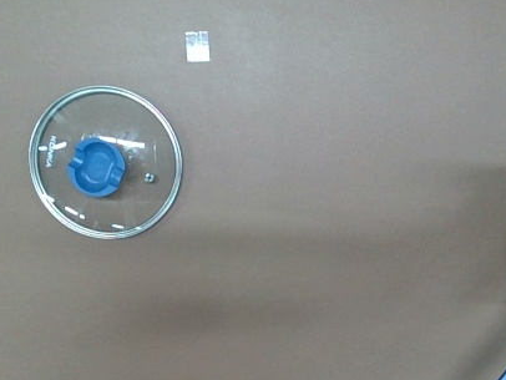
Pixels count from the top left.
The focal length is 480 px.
The span of the lid near <105, 150> from edge to edge is 17.0 cm.
The lid near <105, 150> is at a depth of 50.7 cm.
The small white tag near <196, 38> has a depth from the camera of 51.8 cm.
